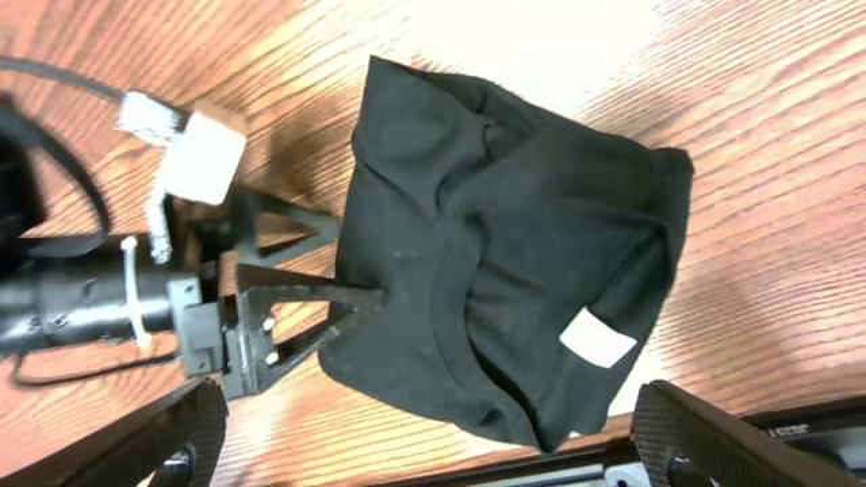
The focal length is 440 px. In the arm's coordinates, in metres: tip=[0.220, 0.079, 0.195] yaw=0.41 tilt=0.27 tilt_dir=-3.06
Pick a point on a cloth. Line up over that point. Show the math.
Cloth: at (518, 210)
Spot straight below the gripper: (508, 203)
Error right in the image ~ 0.006 m
Error up in the image ~ -0.004 m
Image right, in the arm's axes = (cos(yaw), sin(yaw)) = (cos(0.41), sin(0.41)) = (0.917, 0.399)
Image up, in the arm's axes = (-sin(yaw), cos(yaw)) = (-0.399, 0.917)
Move = error right * image right + error up * image up = 0.006 * (0.917, 0.399) + (-0.004) * (-0.399, 0.917) = (0.007, -0.001) m
Target = tip + move = (0.220, 0.079) + (0.007, -0.001) = (0.227, 0.078) m
Length of the move = sqrt(0.007**2 + (-0.001)**2) = 0.007 m
Lined up already (within 0.02 m)? 0.007 < 0.02, so yes
